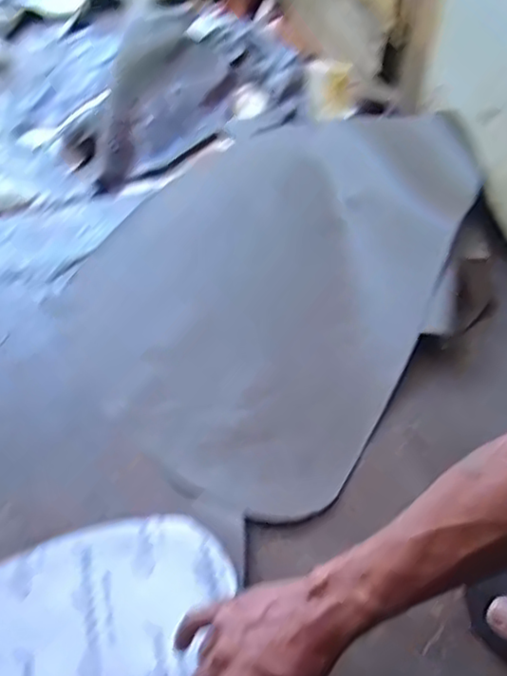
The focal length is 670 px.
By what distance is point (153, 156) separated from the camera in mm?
1083

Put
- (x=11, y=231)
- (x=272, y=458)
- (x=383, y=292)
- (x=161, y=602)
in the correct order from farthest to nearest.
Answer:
1. (x=11, y=231)
2. (x=383, y=292)
3. (x=272, y=458)
4. (x=161, y=602)

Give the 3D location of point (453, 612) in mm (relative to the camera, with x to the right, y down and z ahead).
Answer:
(173, 238, 568)

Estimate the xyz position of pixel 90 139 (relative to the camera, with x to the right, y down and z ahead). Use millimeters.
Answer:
(-267, -325, 1103)

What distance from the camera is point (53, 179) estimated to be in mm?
1102

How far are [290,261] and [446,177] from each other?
20.7 cm

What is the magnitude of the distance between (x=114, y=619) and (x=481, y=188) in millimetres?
591

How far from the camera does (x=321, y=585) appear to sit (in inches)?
18.49

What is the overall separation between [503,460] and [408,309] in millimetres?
328

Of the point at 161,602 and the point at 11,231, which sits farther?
the point at 11,231

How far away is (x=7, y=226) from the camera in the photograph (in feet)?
2.796

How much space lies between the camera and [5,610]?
0.565 m

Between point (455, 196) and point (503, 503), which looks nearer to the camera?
point (503, 503)

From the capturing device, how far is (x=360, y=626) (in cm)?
44.8

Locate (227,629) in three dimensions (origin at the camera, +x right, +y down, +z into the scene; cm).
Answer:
(-1.9, 21.2, 47.7)

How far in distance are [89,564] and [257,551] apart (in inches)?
5.95

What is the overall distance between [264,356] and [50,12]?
3.193 ft

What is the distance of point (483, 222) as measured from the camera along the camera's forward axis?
0.800 meters

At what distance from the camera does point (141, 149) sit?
1081mm

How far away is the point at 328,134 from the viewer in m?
0.927

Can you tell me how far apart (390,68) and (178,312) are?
560mm

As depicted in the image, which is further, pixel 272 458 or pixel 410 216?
pixel 410 216

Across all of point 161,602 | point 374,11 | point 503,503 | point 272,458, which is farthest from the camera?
point 374,11
